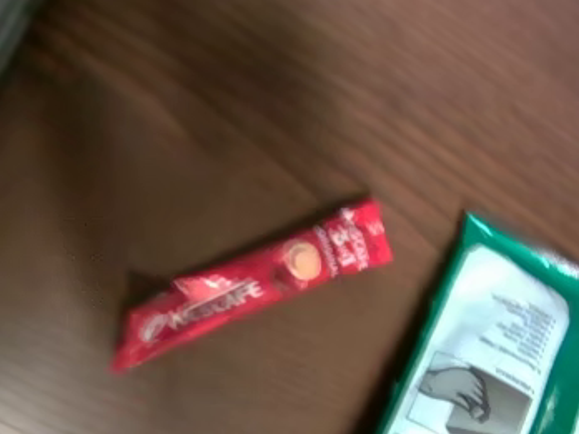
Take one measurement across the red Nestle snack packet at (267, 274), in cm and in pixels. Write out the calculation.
Actual span ≈ 14.2 cm
Endpoints: (123, 334), (383, 227)
Span in pixels = √((383 − 123)² + (334 − 227)²) = 281 px
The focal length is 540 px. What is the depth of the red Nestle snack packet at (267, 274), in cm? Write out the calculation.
Distance from the camera = focal length × actual span / span in pixels = 540 × 14.2 / 281 = 27.3 cm
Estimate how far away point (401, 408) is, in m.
0.262
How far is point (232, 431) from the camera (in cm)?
26.8
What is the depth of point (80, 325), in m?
0.254
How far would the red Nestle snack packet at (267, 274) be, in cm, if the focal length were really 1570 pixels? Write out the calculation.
Distance from the camera = focal length × actual span / span in pixels = 1570 × 14.2 / 281 = 79.3 cm
